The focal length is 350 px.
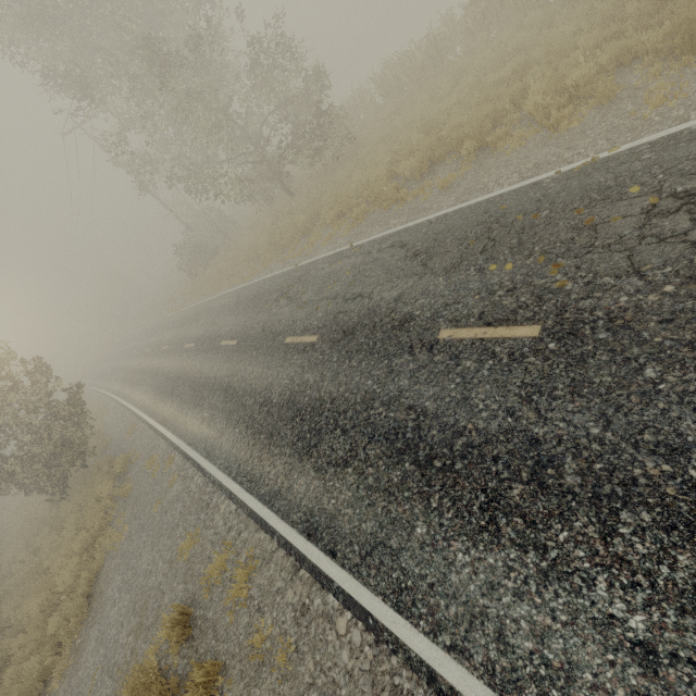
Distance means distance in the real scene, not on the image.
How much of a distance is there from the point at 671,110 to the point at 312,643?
9.23 metres

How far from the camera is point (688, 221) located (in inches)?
154

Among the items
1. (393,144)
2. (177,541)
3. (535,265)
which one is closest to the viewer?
(535,265)

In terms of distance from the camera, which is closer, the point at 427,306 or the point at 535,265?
the point at 535,265

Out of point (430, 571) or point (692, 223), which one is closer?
point (430, 571)

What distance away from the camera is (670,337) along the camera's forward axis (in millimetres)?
3346

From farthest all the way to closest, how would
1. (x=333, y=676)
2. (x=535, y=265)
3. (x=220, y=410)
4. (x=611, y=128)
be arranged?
(x=220, y=410) > (x=611, y=128) > (x=535, y=265) > (x=333, y=676)

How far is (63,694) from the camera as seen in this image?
7441 mm

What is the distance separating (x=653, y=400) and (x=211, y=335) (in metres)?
14.6

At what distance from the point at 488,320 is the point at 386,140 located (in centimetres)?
1288

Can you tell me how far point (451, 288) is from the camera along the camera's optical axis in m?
6.00

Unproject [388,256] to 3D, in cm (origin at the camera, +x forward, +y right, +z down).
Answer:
(841, 99, -222)

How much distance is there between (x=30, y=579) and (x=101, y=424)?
1025 cm

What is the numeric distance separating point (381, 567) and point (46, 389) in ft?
49.6

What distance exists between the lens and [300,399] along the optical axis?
282 inches

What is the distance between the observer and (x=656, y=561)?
2590 mm

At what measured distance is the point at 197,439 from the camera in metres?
9.67

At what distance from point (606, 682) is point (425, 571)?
158 centimetres

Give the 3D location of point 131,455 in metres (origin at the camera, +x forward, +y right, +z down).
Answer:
(13.44, -8.38, 4.14)

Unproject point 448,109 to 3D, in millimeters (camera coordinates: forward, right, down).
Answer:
(12008, 3471, -8237)

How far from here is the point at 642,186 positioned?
468 centimetres

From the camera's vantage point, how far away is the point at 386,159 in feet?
43.2

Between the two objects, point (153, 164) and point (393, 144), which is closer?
point (393, 144)
